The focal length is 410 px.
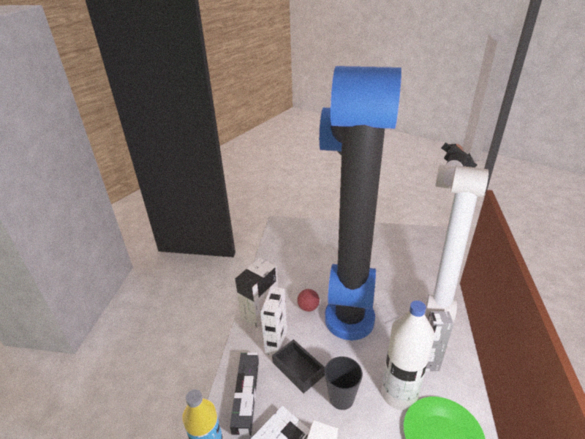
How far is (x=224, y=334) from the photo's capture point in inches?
79.59

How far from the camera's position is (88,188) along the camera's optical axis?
1.979 m

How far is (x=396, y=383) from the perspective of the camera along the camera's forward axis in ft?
3.033

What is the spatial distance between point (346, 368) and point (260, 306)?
11.77 inches

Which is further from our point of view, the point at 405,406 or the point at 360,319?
the point at 360,319

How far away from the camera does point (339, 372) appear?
39.38 inches

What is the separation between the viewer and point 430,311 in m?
0.980

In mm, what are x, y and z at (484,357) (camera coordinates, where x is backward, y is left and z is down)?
(-1359, -633, 455)

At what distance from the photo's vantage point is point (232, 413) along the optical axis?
945mm

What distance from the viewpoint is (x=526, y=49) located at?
2.387m

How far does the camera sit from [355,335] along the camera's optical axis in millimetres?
1125

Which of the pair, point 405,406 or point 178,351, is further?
point 178,351

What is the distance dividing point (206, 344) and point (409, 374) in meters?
1.301

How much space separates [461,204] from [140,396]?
1.555 meters

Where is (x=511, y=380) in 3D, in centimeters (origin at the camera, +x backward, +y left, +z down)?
(-113.3, -60.3, 44.2)

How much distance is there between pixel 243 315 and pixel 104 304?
4.271 feet

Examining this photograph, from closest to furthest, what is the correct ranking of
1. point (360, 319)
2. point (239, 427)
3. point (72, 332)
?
point (239, 427) < point (360, 319) < point (72, 332)

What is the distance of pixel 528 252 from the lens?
8.016 ft

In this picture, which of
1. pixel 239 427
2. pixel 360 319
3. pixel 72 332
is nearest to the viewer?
pixel 239 427

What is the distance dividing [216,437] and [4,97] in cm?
139.2

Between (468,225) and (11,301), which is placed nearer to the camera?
(468,225)

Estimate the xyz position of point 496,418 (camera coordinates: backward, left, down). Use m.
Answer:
(-1.220, -0.605, 0.590)

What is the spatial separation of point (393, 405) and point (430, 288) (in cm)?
43.2
